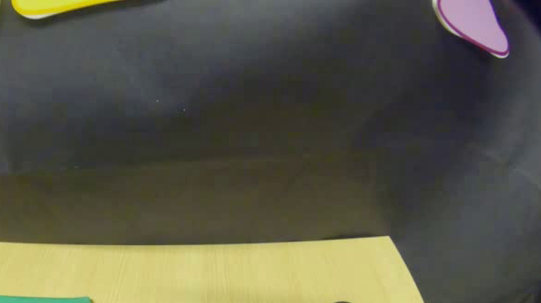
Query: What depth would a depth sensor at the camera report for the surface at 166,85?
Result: 23.0 centimetres
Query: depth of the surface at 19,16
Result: 16.5 centimetres
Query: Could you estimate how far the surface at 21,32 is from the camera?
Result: 17.4 centimetres
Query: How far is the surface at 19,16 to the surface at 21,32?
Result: 1.9 centimetres
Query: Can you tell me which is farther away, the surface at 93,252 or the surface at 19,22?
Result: The surface at 93,252
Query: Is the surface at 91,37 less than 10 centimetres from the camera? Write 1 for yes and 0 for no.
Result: 0
